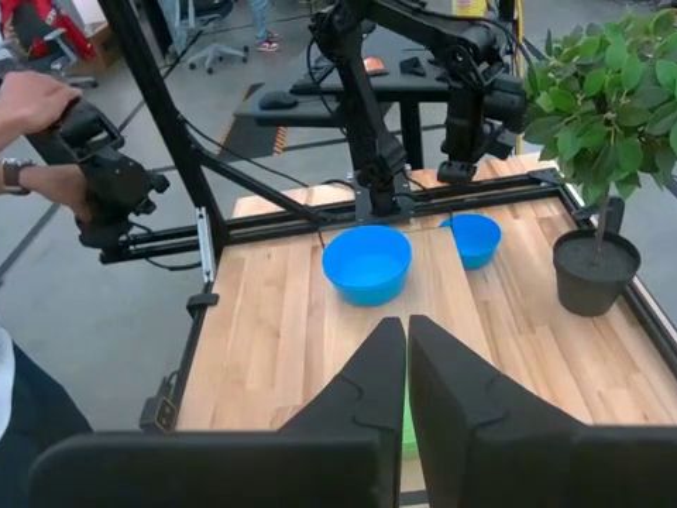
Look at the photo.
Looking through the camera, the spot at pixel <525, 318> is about 71.9cm away.
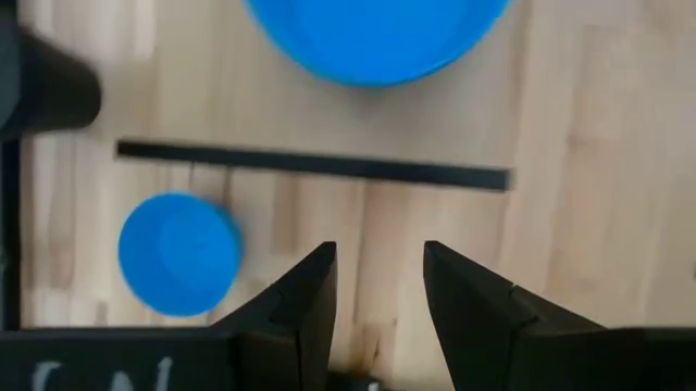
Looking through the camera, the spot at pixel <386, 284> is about 35.5cm away.
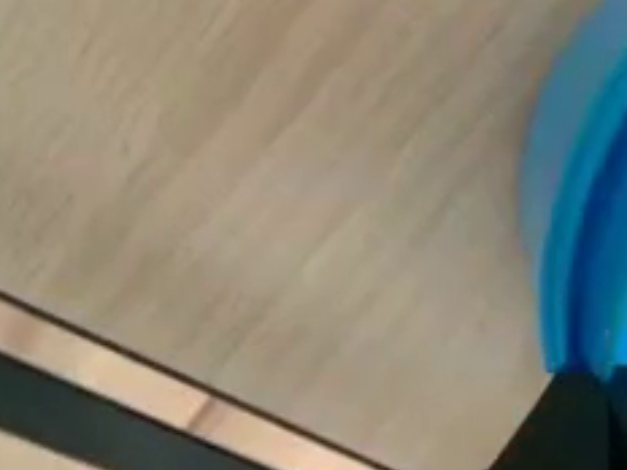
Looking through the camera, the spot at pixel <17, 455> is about 34.7cm away.
